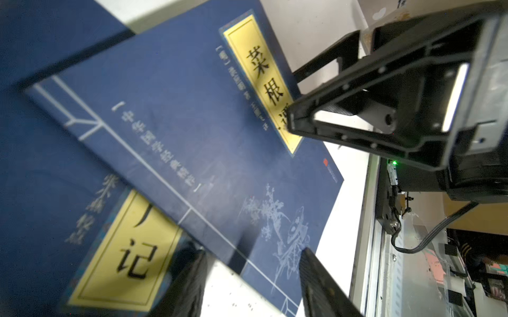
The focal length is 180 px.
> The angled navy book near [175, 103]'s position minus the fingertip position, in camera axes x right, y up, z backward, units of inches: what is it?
(-1.5, 2.9, 0.3)
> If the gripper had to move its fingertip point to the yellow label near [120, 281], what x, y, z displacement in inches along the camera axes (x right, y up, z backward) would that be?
(-2.2, 0.0, 0.8)
